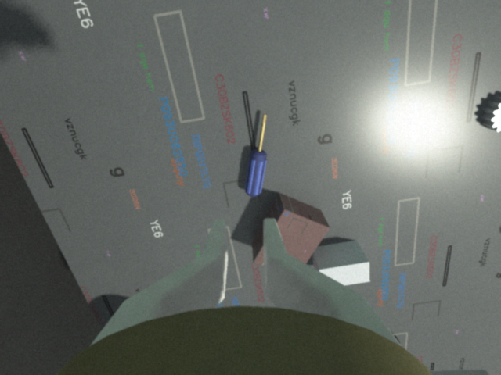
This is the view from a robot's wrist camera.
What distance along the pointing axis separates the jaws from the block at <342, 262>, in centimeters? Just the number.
22.9
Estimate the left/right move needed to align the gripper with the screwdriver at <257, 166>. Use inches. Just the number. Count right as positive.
0.5
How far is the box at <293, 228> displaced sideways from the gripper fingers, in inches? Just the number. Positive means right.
2.3
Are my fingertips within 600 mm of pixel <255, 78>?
Yes.
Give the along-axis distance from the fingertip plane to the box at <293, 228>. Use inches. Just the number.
8.8
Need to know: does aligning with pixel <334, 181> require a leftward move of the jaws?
No.
